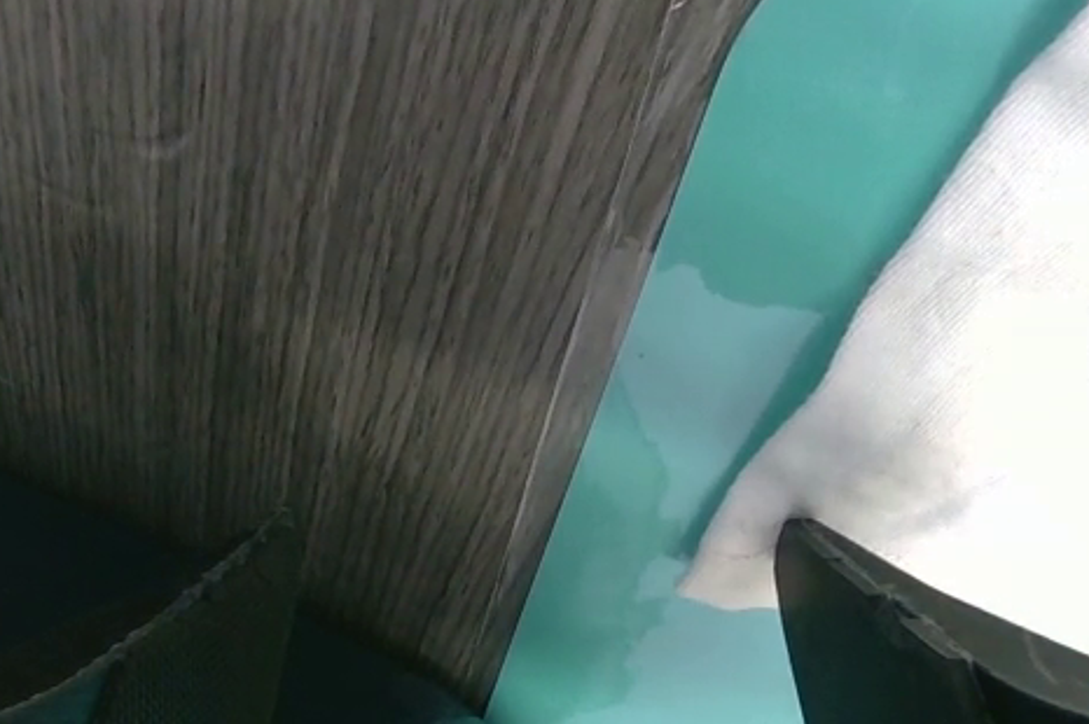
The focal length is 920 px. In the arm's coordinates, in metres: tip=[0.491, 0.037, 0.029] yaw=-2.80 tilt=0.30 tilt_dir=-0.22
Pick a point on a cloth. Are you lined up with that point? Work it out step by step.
Cloth: at (1055, 421)
Spot straight below the gripper: (562, 479)
Offset right in the image ≈ 0.069 m
Offset up in the image ≈ 0.032 m
Image right, in the arm's axes = (cos(yaw), sin(yaw)) = (cos(-2.80), sin(-2.80)) = (-0.942, -0.335)
Image up, in the arm's axes = (-sin(yaw), cos(yaw)) = (0.335, -0.942)
Move = offset right × image right + offset up × image up = 0.069 × (-0.942, -0.335) + 0.032 × (0.335, -0.942) = (-0.054, -0.053) m
Goal = tip + move = (0.491, 0.037) + (-0.054, -0.053) = (0.437, -0.016) m
Length of the move = √((-0.054)² + (-0.053)²) = 0.076 m
Lined up (within 0.02 m)? 0.076 ≥ 0.02, so no
